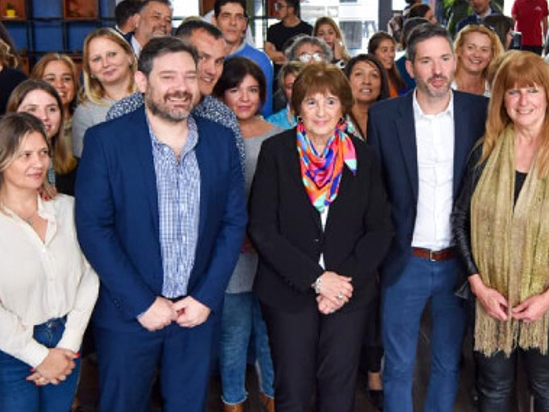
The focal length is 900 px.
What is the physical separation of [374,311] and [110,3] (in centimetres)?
894

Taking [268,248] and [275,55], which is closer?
[268,248]

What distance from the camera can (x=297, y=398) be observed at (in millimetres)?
3351

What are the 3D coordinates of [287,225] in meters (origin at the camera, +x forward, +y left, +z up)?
(3.22, -0.05, -0.07)

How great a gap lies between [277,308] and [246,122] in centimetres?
91

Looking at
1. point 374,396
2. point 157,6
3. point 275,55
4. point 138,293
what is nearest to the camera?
point 138,293

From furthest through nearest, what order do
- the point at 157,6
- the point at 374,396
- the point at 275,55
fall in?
1. the point at 275,55
2. the point at 157,6
3. the point at 374,396

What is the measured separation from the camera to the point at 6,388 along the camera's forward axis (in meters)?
2.83

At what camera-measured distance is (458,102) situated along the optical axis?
3.33 meters

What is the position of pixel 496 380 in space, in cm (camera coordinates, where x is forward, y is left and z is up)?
(329, -82, -64)

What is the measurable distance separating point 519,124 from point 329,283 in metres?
0.86

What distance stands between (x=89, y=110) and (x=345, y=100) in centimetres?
133

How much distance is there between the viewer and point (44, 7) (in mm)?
11937

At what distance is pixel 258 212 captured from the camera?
3.23 metres

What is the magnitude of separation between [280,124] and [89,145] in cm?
123

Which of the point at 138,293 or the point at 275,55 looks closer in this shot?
the point at 138,293

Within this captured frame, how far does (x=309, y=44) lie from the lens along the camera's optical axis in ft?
15.5

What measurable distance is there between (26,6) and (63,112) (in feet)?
26.9

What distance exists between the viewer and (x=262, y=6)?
1217 cm

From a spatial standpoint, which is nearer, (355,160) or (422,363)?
(355,160)

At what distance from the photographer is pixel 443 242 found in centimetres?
332

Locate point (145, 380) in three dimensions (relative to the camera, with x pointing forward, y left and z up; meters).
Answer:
(3.12, 0.44, -0.60)

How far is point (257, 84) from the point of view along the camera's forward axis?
3817mm
